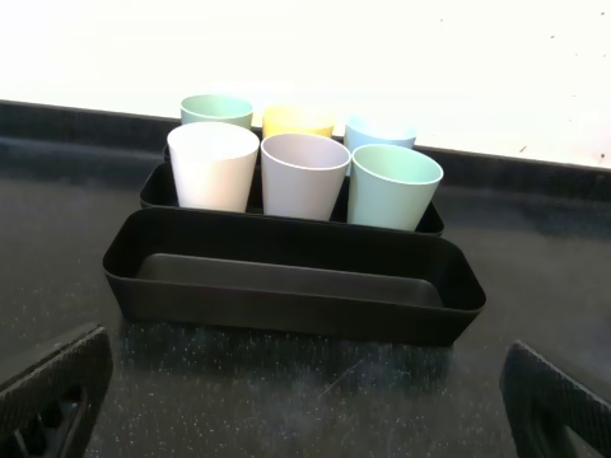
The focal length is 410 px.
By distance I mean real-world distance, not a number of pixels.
Q: Report the point-to-point distance between point x=129, y=90 and point x=121, y=98. Use a full sentence.
A: Point x=129, y=90 and point x=121, y=98 are 1.4 cm apart.
Q: Report the point-to-point distance between point x=59, y=269 and point x=29, y=425. Use a full sentence.
A: Point x=59, y=269 and point x=29, y=425 are 28.8 cm apart.
Q: Report the point-to-point distance between point x=609, y=322 and point x=199, y=186. Use a full sentence.
A: Point x=609, y=322 and point x=199, y=186 are 35.7 cm apart.
Q: which is deeper point x=124, y=60 or point x=199, y=186
Use a full sentence.
A: Between point x=124, y=60 and point x=199, y=186, the more distant from the lens is point x=124, y=60.
Q: Tell me the distance between the camera and point x=609, y=322. Use a full sentence.
A: Judging by eye, point x=609, y=322 is 35.3 cm from the camera.
Q: Depth to point x=121, y=98, please. Use a full sentence.
A: The z-distance from the camera to point x=121, y=98 is 47.2 cm.
